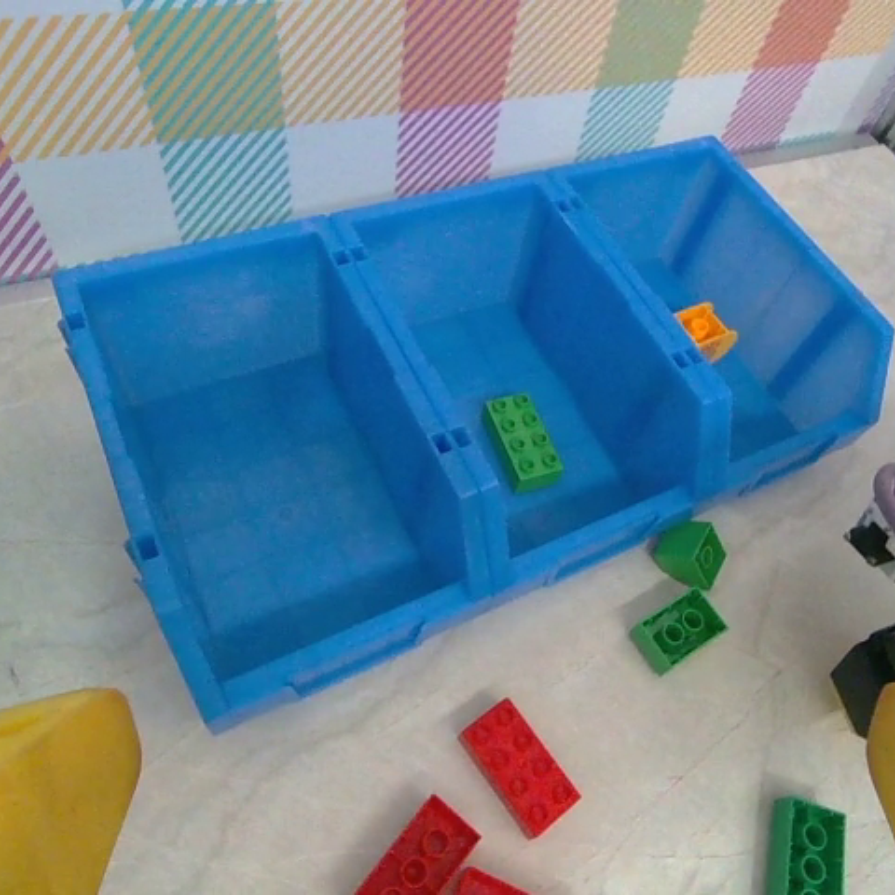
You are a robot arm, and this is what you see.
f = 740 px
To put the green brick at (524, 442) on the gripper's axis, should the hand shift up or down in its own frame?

down

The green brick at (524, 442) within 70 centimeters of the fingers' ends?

yes

